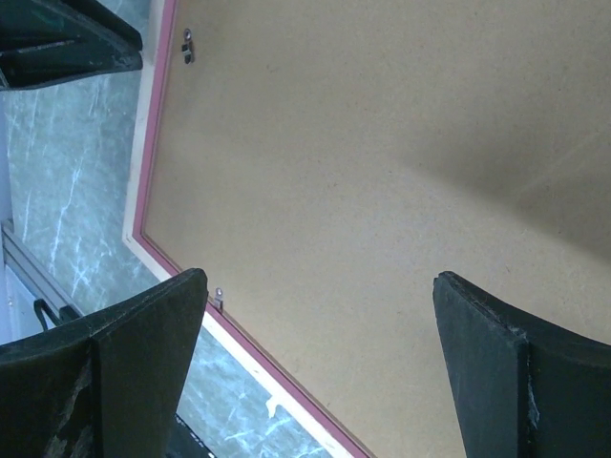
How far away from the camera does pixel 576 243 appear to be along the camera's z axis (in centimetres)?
16.9

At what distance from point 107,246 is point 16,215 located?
9.96 inches

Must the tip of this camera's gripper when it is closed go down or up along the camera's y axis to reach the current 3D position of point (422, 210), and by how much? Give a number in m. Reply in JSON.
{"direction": "up", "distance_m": 0.028}

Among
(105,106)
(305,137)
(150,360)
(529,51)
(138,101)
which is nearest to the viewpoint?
(150,360)

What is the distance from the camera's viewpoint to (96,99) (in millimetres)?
397

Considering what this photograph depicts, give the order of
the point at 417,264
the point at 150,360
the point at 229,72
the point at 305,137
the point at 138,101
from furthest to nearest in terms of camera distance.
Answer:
the point at 138,101, the point at 229,72, the point at 305,137, the point at 417,264, the point at 150,360

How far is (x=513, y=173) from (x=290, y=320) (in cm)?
17.1

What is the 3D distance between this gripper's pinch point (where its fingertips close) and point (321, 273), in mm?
113

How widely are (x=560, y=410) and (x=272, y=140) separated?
22.0 cm

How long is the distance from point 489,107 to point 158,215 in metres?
0.277

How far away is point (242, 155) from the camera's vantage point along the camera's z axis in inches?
10.87

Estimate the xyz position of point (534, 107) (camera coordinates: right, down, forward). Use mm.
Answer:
(97, -52, 168)

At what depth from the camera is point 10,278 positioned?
0.668m

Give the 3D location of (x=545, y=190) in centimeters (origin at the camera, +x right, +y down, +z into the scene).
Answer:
(10.4, -1.7, 17.2)

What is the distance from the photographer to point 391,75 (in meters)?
0.206

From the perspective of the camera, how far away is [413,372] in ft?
0.770

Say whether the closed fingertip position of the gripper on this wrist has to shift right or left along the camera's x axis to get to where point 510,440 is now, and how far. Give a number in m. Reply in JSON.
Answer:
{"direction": "right", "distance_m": 0.037}

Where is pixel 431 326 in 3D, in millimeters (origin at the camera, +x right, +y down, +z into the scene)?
(69, 53, 221)

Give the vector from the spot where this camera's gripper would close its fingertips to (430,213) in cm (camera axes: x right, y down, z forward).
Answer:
(5.9, -2.6, 5.9)

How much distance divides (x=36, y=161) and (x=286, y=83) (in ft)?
1.366

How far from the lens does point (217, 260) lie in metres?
0.319

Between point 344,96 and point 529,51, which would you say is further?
point 344,96

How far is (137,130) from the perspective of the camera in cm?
34.0

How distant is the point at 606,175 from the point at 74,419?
0.189 m

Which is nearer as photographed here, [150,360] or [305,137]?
[150,360]

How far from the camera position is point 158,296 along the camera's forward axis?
115mm
